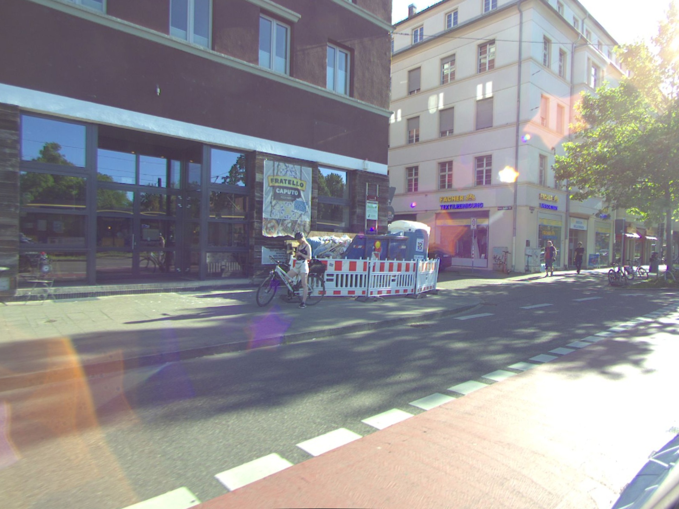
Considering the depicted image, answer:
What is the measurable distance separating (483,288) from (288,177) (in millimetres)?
8064

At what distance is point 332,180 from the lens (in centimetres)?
1789

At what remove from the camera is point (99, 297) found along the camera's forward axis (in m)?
9.27

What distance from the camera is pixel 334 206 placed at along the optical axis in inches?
704

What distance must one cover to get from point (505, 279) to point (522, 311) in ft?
29.9

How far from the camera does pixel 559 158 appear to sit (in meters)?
23.0

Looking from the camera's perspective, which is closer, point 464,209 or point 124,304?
point 124,304

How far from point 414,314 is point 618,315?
15.9ft

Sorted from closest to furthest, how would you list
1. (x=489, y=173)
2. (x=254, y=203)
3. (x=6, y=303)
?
(x=6, y=303) → (x=254, y=203) → (x=489, y=173)

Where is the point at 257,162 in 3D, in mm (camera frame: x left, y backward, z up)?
(2404, -12210, 2591)

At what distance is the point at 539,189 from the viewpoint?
25.0 metres

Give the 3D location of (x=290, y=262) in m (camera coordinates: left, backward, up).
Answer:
(1.09, -9.36, -0.18)

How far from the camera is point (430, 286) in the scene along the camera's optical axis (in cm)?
1372

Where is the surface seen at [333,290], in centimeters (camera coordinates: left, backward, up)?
(16, -1076, -88)

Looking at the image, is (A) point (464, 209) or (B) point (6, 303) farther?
(A) point (464, 209)

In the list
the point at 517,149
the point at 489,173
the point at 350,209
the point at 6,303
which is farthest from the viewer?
the point at 489,173

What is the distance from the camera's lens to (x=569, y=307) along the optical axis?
37.2ft

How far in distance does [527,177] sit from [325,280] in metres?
17.3

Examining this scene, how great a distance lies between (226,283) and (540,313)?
8.16 meters

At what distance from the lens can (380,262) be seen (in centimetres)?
1127

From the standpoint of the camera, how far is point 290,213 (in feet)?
42.8

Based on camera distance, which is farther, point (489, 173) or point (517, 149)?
point (489, 173)

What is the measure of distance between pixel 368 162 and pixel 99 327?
35.1 feet
